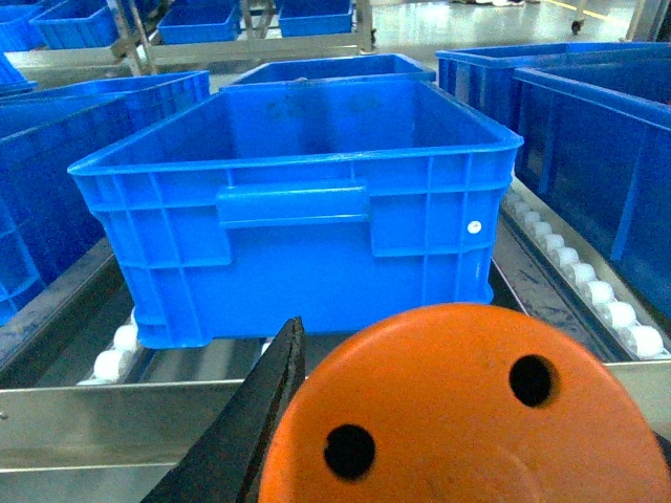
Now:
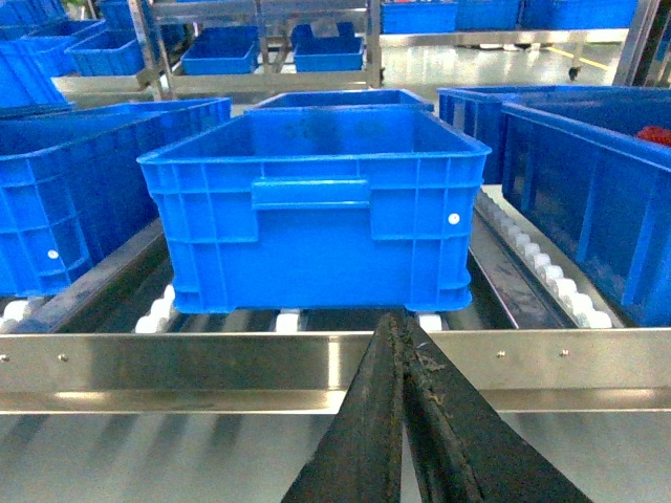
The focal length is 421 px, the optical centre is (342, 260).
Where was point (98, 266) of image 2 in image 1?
[50, 287]
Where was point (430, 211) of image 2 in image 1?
[445, 219]
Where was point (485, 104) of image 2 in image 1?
[494, 69]
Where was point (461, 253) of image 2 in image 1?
[483, 266]
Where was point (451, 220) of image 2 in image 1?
[471, 229]
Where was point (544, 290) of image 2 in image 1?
[575, 296]
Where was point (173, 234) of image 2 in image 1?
[126, 258]
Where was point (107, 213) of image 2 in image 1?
[60, 221]
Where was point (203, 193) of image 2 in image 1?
[157, 209]
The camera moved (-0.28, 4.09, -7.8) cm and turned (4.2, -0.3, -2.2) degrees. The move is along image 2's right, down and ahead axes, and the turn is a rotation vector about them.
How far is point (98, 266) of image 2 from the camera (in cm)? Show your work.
Match in image 1: (50, 287)
Lens distortion: small
Corrected for the turn = (50, 287) rotated by (-4.2, 0.3, 2.2) degrees = (50, 307)
Parallax in x = 50 − 98 = -48 px
Pixels from centre = 50 − 342 = -292 px
Depth = (focal length × move right − pixels from centre × move ahead) / parallax = (421 × (-0.28) − (-292) × (-7.8)) / (-48) = (-117.88 − 2277.6) / (-48) = -2395.48 / (-48) = 49.9 cm
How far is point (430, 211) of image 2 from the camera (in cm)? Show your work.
Match in image 1: (445, 219)
Lens distortion: small
Corrected for the turn = (445, 219) rotated by (-4.2, 0.3, 2.2) degrees = (448, 254)
Parallax in y = 254 − 211 = 43 px
Pixels from centre = 254 − 260 = -6 px
Depth = (focal length × move down − pixels from centre × move ahead) / parallax = (421 × 4.09 − (-6) × (-7.8)) / 43 = (1721.89 − 46.8) / 43 = 1675.09 / 43 = 39.0 cm
